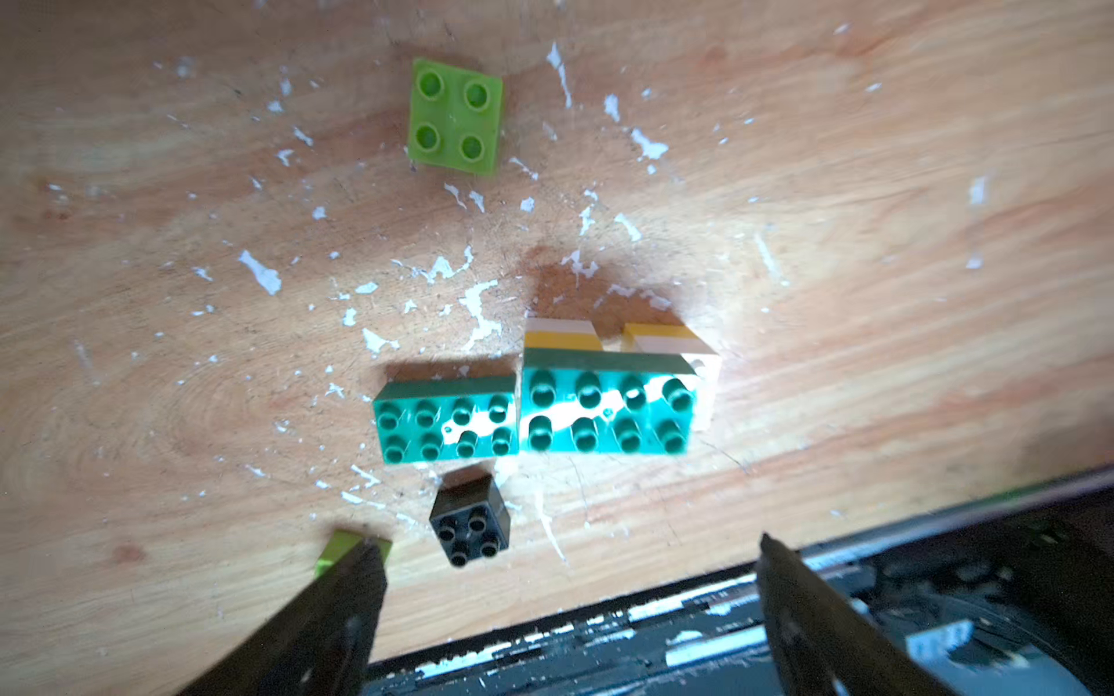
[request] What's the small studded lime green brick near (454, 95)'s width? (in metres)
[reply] 0.033 metres
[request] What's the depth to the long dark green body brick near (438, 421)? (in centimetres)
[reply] 18.1 centimetres
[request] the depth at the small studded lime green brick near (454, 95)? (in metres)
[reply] 0.142 metres
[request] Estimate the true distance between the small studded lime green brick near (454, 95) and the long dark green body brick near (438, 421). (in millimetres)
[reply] 126 millimetres
